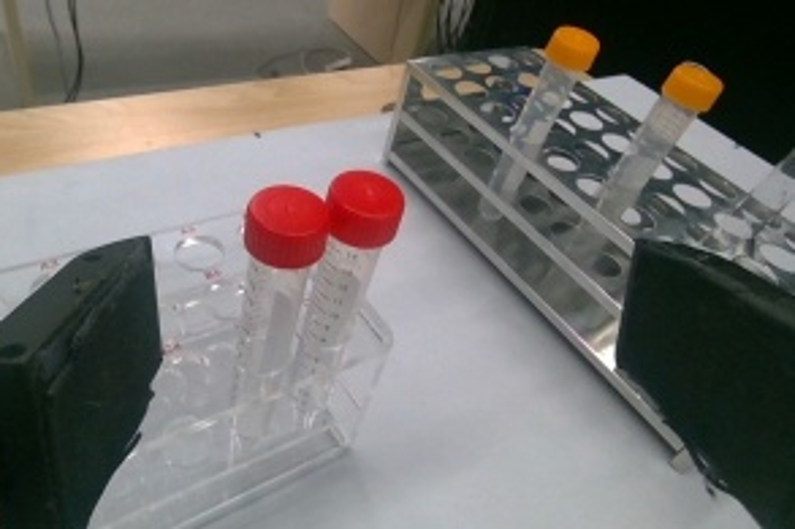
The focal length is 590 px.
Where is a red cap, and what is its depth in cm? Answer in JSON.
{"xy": [286, 218], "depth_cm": 14.2}
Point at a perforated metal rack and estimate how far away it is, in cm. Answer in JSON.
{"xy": [554, 245], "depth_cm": 28.8}
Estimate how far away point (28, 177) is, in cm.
32.9
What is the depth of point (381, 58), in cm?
205.0
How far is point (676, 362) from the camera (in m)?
0.087
